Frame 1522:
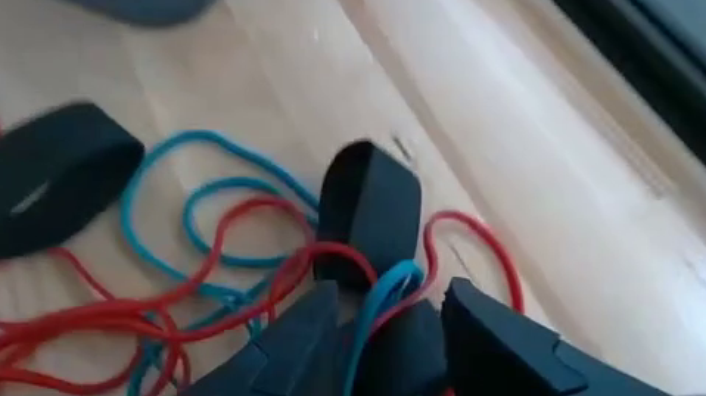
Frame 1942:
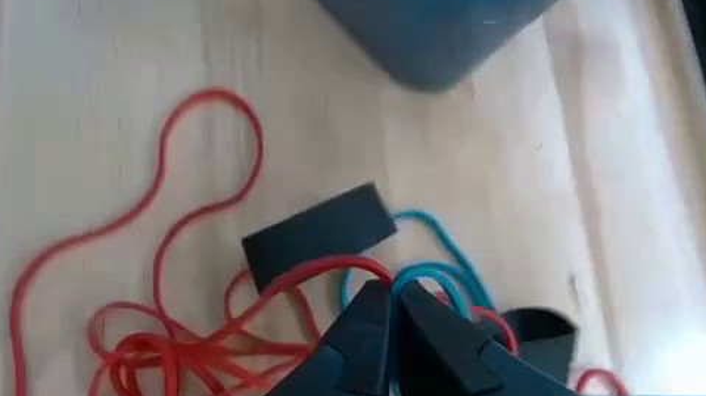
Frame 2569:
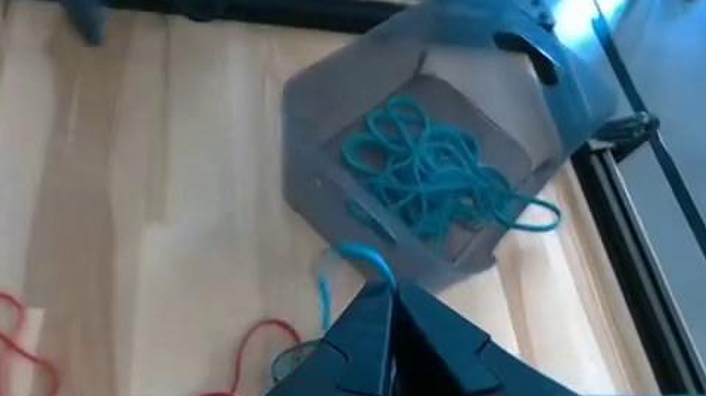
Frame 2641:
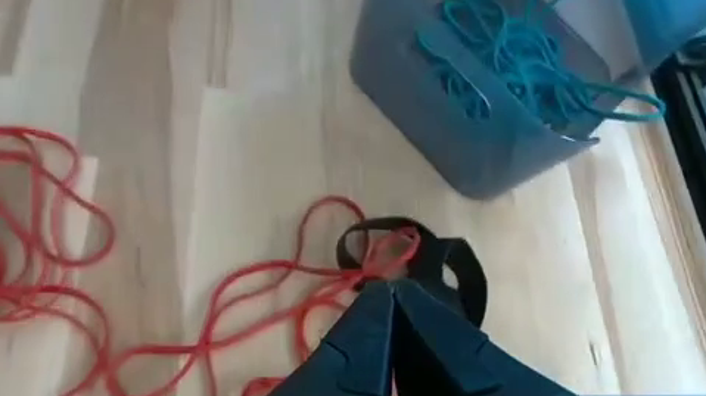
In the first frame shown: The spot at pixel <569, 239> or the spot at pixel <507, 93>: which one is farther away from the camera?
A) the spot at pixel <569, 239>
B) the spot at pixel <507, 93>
B)

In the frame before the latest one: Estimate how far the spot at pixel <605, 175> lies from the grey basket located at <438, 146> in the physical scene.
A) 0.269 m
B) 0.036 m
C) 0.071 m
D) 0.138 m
D)

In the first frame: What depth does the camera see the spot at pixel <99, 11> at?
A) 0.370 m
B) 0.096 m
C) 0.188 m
C)

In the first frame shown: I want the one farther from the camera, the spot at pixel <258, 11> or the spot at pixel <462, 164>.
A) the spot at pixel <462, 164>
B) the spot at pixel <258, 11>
B)

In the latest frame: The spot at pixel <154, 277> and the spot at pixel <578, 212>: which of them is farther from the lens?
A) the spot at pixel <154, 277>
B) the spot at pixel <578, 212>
B)

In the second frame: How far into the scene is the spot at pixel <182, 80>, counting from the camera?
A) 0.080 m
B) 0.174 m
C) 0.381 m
B)

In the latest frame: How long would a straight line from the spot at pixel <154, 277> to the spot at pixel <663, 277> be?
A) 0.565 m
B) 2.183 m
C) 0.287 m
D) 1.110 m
C)

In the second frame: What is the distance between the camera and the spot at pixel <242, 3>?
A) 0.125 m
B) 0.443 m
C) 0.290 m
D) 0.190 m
D)

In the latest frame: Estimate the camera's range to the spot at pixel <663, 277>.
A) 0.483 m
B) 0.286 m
B)

